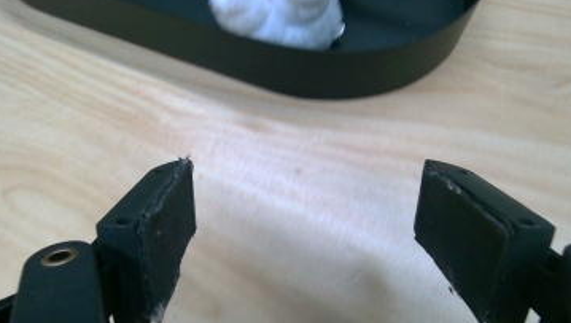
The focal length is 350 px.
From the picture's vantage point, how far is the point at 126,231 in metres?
0.06

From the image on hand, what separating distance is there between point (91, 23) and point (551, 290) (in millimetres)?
217

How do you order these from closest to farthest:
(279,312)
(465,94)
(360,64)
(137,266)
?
(137,266), (279,312), (360,64), (465,94)

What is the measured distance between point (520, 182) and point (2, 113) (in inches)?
9.11

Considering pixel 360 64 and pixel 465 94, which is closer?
pixel 360 64

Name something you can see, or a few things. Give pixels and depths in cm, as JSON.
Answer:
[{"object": "plush toy", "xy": [280, 5], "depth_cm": 13.3}, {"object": "tray", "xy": [387, 62], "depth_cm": 14.3}]

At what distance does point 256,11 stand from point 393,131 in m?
0.07

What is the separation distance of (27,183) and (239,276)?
9.9 cm

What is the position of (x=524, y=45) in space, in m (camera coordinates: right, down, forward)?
(0.120, -0.058, 0.177)

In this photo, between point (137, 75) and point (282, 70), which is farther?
point (137, 75)

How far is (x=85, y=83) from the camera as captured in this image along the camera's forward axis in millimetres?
169

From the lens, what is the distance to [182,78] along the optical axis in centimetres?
16.9

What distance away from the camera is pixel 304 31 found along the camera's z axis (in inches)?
5.51

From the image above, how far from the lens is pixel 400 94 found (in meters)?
0.16

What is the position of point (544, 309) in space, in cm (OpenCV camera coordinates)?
(4.7, 2.7, 6.3)

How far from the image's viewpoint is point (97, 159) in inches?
5.78

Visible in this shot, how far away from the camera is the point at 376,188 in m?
0.14

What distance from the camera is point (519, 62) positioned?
0.17 meters
